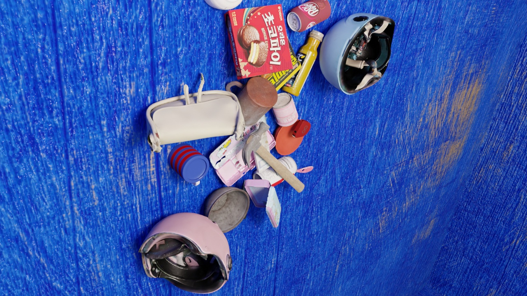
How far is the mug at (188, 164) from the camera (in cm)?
95.2
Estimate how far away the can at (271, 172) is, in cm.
118.4
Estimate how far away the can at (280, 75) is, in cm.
98.5
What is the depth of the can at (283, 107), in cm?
109.2
